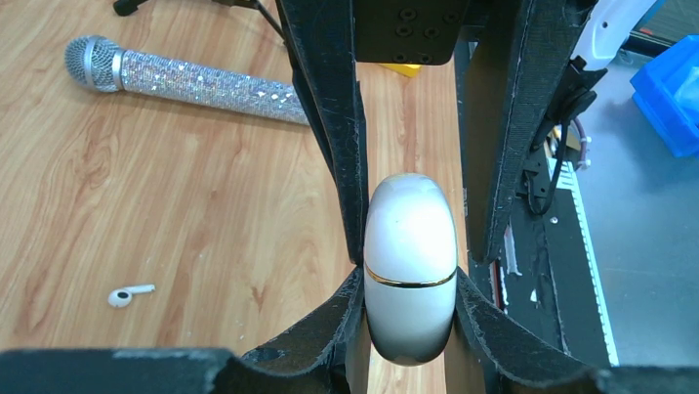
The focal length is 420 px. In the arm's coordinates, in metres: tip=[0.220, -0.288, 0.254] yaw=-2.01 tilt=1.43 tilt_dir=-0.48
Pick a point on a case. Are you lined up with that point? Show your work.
Case: at (410, 267)
Going straight down, the gripper lands at: (409, 272)
Error right in the image ≈ -0.011 m
Error up in the image ≈ -0.021 m
Image right, in the arm's axes = (cos(yaw), sin(yaw)) = (cos(-2.01), sin(-2.01)) = (-0.425, -0.905)
Image up, in the arm's axes = (-sin(yaw), cos(yaw)) = (0.905, -0.425)
Move = error right * image right + error up * image up = -0.011 * (-0.425, -0.905) + (-0.021) * (0.905, -0.425) = (-0.014, 0.019) m
Target = tip + move = (0.220, -0.288) + (-0.014, 0.019) = (0.206, -0.269) m
Length of the move = sqrt((-0.014)^2 + 0.019^2) = 0.024 m
Lined up (within 0.02 m)? 0.024 >= 0.02, so no
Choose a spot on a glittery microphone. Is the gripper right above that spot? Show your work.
Glittery microphone: at (187, 77)
Going straight down, the gripper lands at: (409, 272)
Error right in the image ≈ -0.177 m
Error up in the image ≈ 0.271 m
Image right, in the arm's axes = (cos(yaw), sin(yaw)) = (cos(-2.01), sin(-2.01)) = (-0.425, -0.905)
Image up, in the arm's axes = (-sin(yaw), cos(yaw)) = (0.905, -0.425)
Move = error right * image right + error up * image up = -0.177 * (-0.425, -0.905) + 0.271 * (0.905, -0.425) = (0.320, 0.045) m
Target = tip + move = (0.220, -0.288) + (0.320, 0.045) = (0.540, -0.243) m
Length of the move = sqrt(0.320^2 + 0.045^2) = 0.323 m
Lined up (within 0.02 m)? 0.323 >= 0.02, so no
